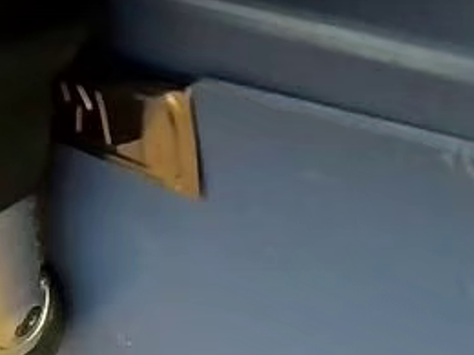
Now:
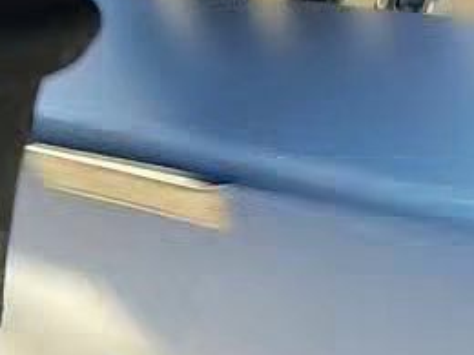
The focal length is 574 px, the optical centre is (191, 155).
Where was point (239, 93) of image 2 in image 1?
moved
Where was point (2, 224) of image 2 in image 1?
on the gripper
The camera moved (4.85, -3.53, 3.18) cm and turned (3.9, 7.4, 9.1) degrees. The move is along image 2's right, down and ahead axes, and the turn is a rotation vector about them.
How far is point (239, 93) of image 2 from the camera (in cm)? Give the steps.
Same point in image 1: it moved, so can't triangulate
Depth by eye ≈ 9.2 cm
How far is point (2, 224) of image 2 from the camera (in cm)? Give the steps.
Same point in image 1: it moves with the camera, so can't triangulate
Depth by eye ≈ 7.2 cm
